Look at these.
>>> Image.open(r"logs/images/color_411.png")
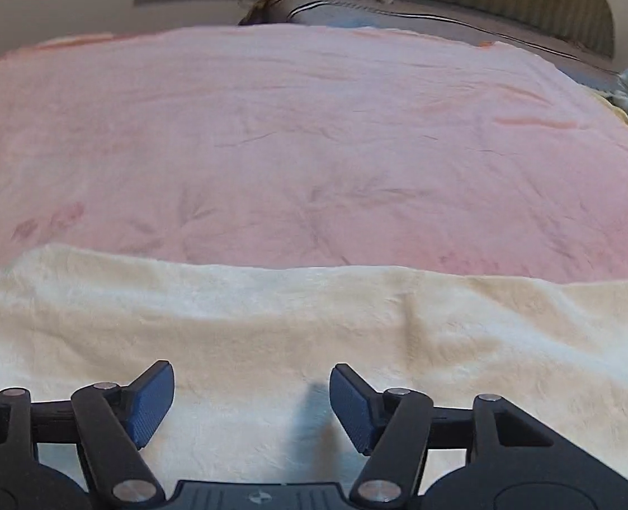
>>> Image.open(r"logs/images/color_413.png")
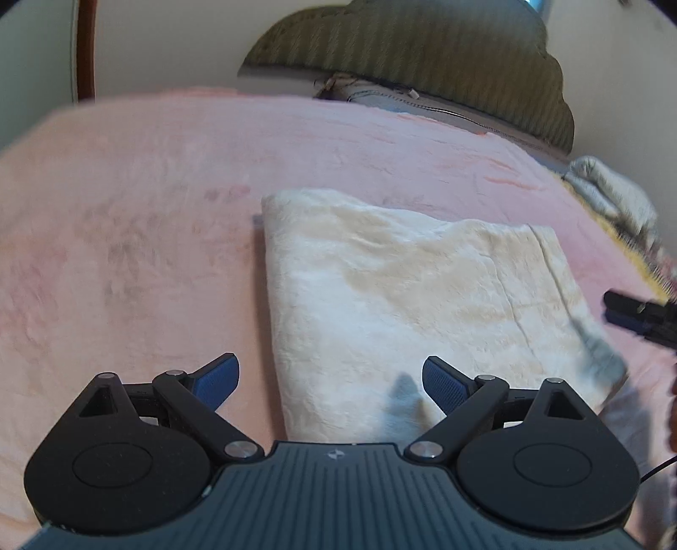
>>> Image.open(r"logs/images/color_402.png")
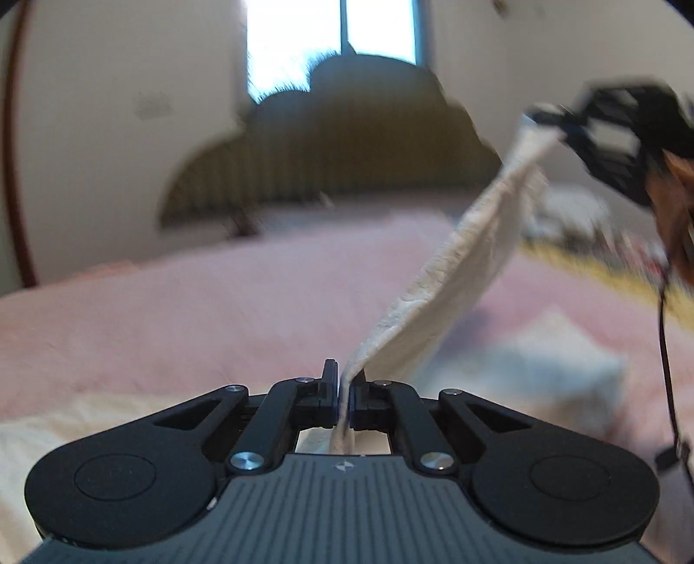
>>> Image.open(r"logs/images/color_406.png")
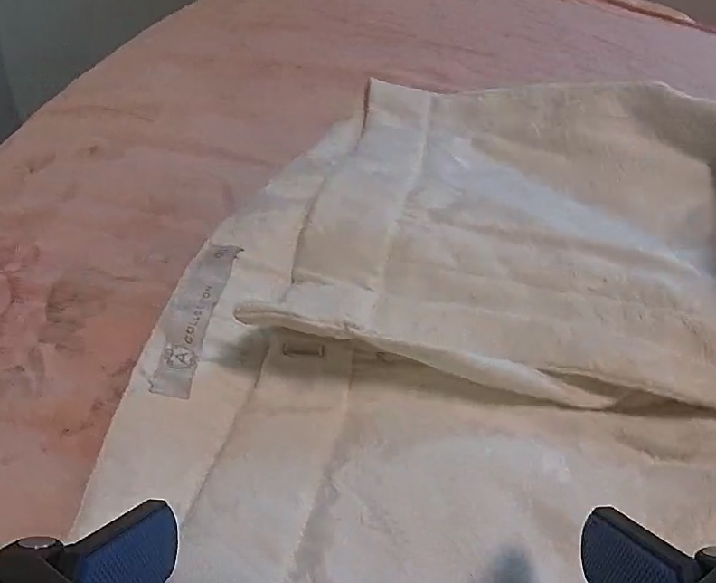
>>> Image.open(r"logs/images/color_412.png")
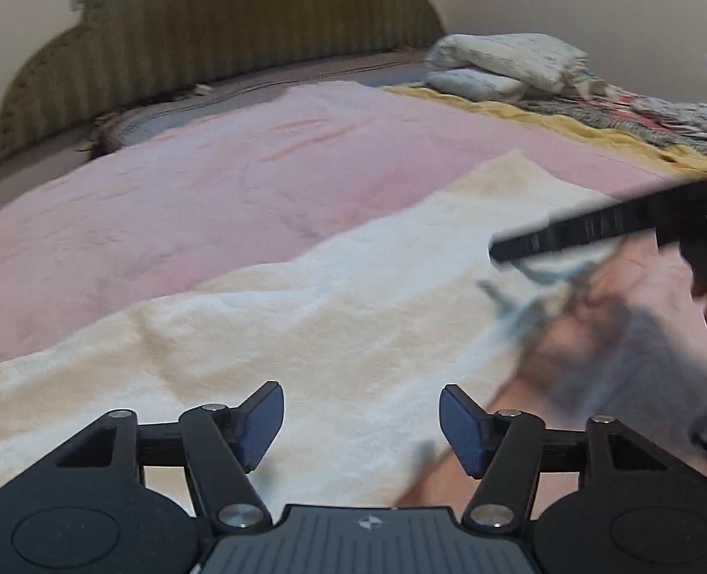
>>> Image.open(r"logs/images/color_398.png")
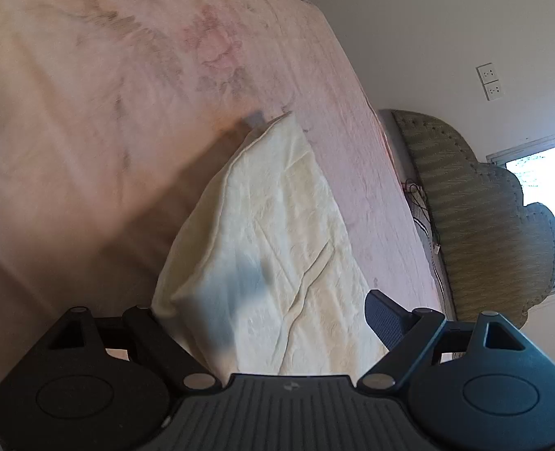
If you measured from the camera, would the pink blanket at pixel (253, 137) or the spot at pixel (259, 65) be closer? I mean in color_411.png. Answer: the pink blanket at pixel (253, 137)
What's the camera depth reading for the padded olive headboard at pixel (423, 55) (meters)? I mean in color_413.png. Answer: ~1.156 m
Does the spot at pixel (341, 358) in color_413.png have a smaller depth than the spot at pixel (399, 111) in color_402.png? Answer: yes
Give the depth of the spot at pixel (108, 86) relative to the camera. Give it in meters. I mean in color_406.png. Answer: ~0.392 m
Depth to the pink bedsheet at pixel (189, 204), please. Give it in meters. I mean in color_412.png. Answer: ~0.429 m
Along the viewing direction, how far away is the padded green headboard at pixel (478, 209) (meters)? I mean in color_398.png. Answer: ~1.391 m
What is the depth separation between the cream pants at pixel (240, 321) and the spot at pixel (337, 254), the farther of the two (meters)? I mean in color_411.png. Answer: ~0.074 m
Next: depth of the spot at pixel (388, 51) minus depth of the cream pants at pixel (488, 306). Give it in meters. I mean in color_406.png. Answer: ~0.213 m
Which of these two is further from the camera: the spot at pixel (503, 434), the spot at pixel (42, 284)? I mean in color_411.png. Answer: the spot at pixel (42, 284)
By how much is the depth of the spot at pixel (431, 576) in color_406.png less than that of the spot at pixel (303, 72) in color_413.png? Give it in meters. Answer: 0.996 m
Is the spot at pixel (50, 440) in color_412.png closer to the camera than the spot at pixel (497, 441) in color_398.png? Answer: no
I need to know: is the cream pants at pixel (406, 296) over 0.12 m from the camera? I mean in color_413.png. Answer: yes
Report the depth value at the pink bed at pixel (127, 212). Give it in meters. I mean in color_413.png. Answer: ~0.242 m
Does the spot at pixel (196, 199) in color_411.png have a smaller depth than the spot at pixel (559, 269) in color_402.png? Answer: yes
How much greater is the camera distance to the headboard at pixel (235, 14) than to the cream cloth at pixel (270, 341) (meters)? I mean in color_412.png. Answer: ~1.047 m
